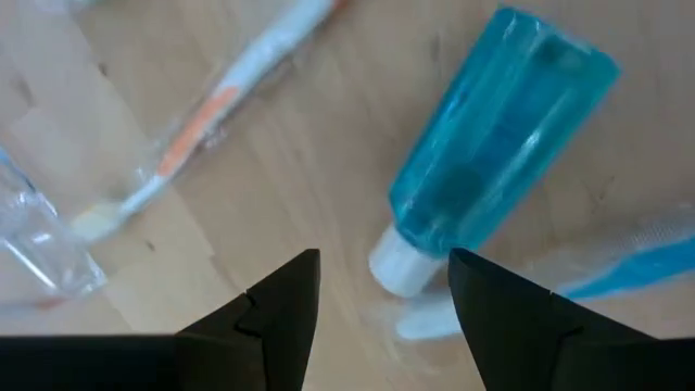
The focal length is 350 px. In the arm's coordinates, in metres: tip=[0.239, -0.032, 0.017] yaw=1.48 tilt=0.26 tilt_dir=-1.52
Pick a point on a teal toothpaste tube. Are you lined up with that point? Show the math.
Teal toothpaste tube: at (494, 152)
Where the gripper would land: (393, 229)
Offset right in the image ≈ 0.030 m
Offset up in the image ≈ 0.033 m
Image right, in the arm's axes = (cos(yaw), sin(yaw)) = (cos(1.48), sin(1.48)) = (0.091, 0.996)
Image up, in the arm's axes = (-sin(yaw), cos(yaw)) = (-0.996, 0.091)
Move = offset right × image right + offset up × image up = 0.030 × (0.091, 0.996) + 0.033 × (-0.996, 0.091) = (-0.030, 0.033) m
Goal = tip + move = (0.239, -0.032) + (-0.030, 0.033) = (0.209, 0.001) m
Length of the move = √((-0.030)² + 0.033²) = 0.045 m
Lined up (within 0.02 m)? 0.045 ≥ 0.02, so no
